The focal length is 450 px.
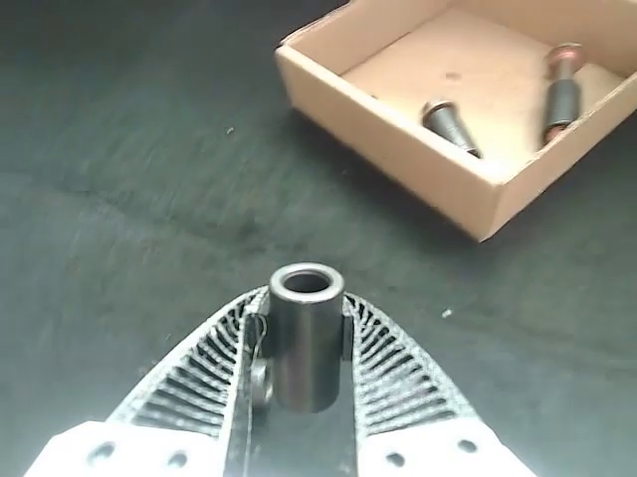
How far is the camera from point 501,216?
0.20 metres

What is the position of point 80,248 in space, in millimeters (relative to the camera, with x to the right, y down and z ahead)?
(-136, 6, 245)

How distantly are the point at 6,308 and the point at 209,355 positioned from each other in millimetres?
185

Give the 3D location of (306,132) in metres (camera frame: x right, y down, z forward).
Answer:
(-0.015, -0.067, 0.282)

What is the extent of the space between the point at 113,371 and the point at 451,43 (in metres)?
0.29

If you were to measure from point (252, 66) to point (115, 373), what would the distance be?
0.24 m

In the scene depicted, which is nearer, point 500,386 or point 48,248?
point 500,386

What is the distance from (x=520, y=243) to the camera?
211 millimetres

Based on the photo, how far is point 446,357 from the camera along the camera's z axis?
183 mm

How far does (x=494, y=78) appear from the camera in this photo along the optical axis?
0.950 feet

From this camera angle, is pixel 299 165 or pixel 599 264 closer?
pixel 599 264

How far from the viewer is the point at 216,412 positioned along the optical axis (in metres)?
0.09

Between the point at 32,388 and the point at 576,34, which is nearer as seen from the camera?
the point at 32,388

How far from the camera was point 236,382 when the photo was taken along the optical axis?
94 millimetres

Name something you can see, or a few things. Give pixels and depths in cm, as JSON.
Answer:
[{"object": "cardboard box", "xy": [398, 134], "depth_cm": 21.7}, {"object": "sleeve", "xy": [307, 344], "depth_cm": 11.8}]

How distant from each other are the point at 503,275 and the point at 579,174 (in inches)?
3.10

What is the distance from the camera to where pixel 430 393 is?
92 millimetres

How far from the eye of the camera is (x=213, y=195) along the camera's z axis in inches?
10.15
